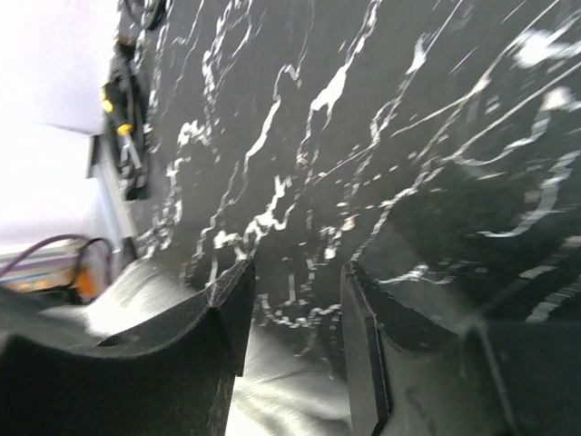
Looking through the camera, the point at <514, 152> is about 0.131 m away.
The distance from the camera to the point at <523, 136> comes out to 0.128 m.
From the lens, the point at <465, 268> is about 0.149 m away.
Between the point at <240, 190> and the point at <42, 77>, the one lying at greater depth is the point at <42, 77>.
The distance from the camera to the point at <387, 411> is 0.063 m.
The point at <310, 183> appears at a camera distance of 0.221 m.
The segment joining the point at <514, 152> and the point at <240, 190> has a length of 0.193 m.
